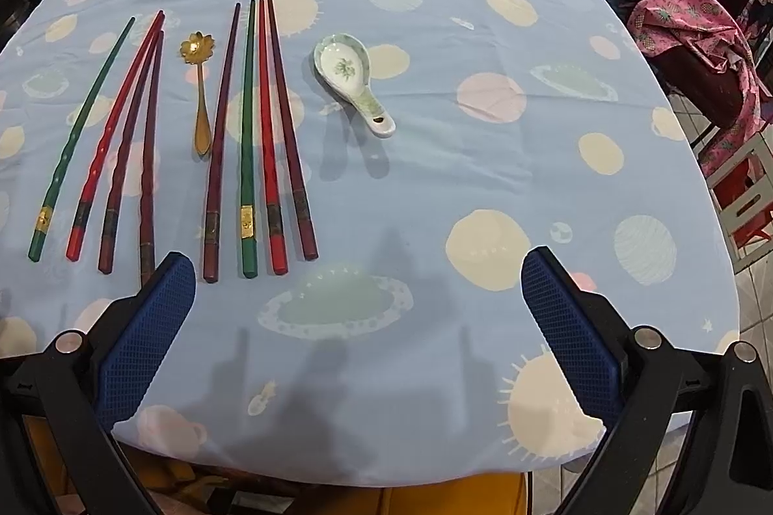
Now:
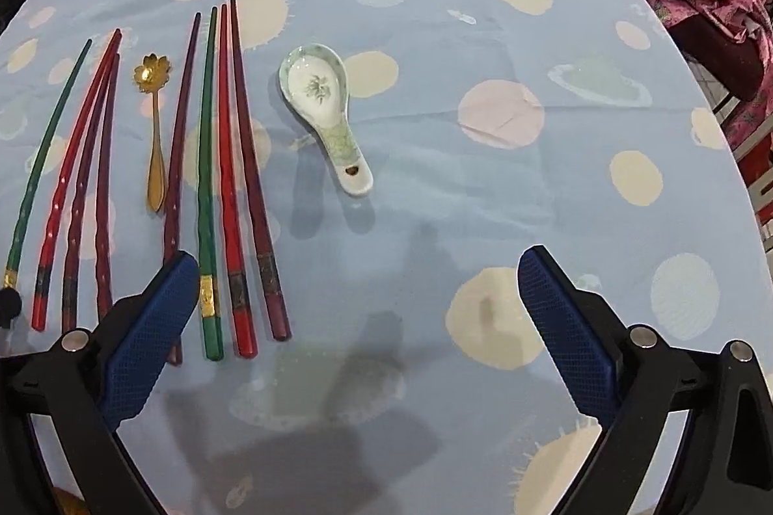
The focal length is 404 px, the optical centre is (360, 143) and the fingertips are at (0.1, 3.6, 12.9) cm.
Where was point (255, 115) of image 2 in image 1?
[290, 86]
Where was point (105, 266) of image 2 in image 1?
[149, 201]
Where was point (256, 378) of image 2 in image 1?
[285, 292]
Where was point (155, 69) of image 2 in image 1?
[201, 45]
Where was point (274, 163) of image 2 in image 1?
[307, 123]
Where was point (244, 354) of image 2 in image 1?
[276, 271]
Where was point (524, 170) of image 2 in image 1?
[508, 139]
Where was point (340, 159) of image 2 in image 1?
[369, 113]
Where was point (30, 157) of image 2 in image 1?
[72, 113]
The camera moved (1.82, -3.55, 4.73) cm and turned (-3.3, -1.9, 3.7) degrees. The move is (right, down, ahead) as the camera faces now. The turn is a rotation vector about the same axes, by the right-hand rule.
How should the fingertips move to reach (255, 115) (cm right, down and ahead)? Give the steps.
Same point in image 1: (290, 86)
Lens distortion: small
Corrected for the turn = (290, 86) rotated by (3.3, 1.9, -3.7) degrees = (299, 67)
Disparity in y = 67 - 115 = -48 px
Pixels from centre = 67 - 143 = -76 px
Depth = (focal length * move down - pixels from centre * move ahead) / disparity = (404 * (-3.55) - (-76) * 4.73) / (-48) = (-1434.2 - (-359.48)) / (-48) = -1074.72 / (-48) = 22.4 cm
Right of the camera ~ -6.0 cm
Down from the camera ~ -1.6 cm
Offset = (right, down, depth) - fingertips = (-6.0, -1.6, 22.4) - (0.1, 3.6, 12.9) = (-6.1, -5.2, 9.5) cm
Between the fingers? no
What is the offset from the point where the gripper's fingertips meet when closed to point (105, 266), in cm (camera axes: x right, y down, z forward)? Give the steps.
Same point in image 1: (149, 201)
Lens distortion: too large to triangulate
Depth ~ 17.7 cm
Right of the camera ~ -13.6 cm
Down from the camera ~ 6.5 cm
Offset = (right, down, depth) - fingertips = (-13.6, 6.5, 17.7) - (0.1, 3.6, 12.9) = (-13.7, 2.9, 4.8) cm
Between the fingers? no
